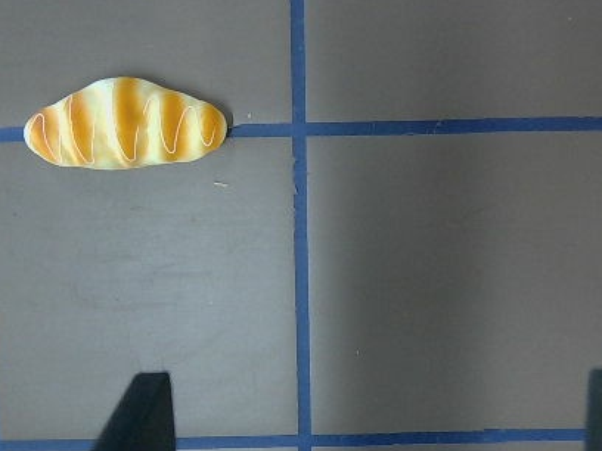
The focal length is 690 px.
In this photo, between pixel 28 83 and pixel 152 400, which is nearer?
pixel 152 400

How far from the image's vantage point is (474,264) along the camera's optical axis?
1.638 ft

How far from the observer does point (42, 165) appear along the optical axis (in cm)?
49.9

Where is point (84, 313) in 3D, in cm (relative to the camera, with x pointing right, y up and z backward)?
(-15.9, -6.5, -51.7)

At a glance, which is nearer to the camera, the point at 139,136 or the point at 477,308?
the point at 139,136

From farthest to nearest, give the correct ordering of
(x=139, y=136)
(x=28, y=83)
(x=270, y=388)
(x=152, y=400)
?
(x=270, y=388) → (x=28, y=83) → (x=139, y=136) → (x=152, y=400)

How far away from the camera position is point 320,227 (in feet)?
1.637

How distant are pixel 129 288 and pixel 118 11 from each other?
197mm

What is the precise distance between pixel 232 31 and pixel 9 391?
0.315 m

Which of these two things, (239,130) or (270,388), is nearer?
(239,130)

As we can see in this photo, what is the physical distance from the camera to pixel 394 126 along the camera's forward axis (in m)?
0.485

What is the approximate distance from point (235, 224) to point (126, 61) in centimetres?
13.7

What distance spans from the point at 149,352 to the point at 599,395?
42.6 cm

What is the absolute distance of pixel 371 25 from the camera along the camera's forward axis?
0.474m

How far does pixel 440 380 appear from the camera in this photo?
0.515 m

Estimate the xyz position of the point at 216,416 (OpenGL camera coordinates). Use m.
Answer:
(-0.064, -0.144, -0.527)

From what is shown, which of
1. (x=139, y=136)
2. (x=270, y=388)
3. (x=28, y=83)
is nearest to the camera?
(x=139, y=136)

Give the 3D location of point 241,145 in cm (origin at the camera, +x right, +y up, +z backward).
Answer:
(-4.2, 5.7, -49.1)

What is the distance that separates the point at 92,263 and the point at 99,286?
0.72 inches

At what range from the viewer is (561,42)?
0.470 meters

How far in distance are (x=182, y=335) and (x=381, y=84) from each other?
0.233 meters

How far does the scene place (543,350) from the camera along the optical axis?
50.8 cm

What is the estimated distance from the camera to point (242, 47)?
0.480 meters
